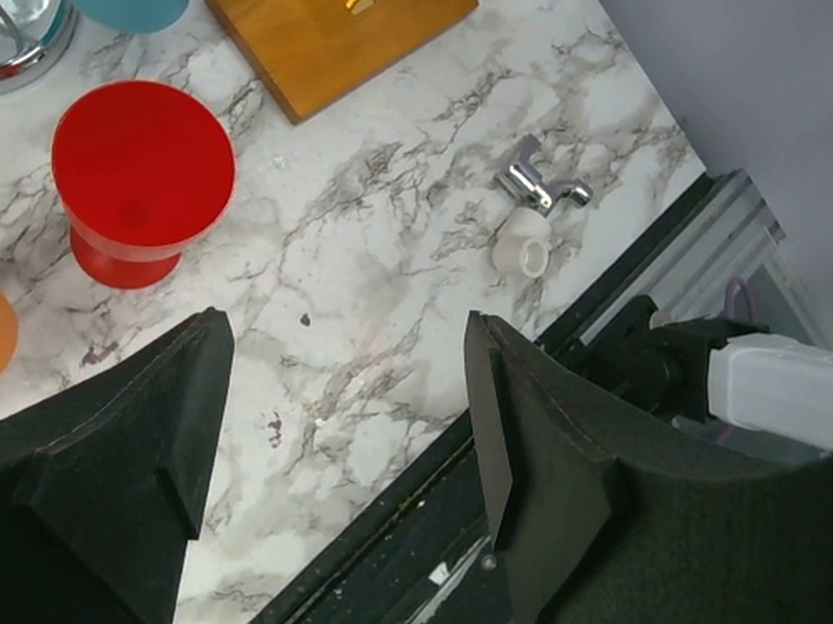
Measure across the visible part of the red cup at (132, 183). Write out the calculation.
True size ≈ 8.2 cm
Edge pixels: (63, 201), (234, 158)
Size in pixels = √((234 - 63)² + (201 - 158)²) = 176 px
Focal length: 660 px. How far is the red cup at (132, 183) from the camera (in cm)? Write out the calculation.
Distance = focal length × true size / size in pixels = 660 × 8.2 / 176 = 30.7 cm
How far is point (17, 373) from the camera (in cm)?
41.9
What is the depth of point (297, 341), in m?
0.494
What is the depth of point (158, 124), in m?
0.332
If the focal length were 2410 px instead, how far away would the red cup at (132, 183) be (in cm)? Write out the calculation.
Distance = focal length × true size / size in pixels = 2410 × 8.2 / 176 = 112.3 cm
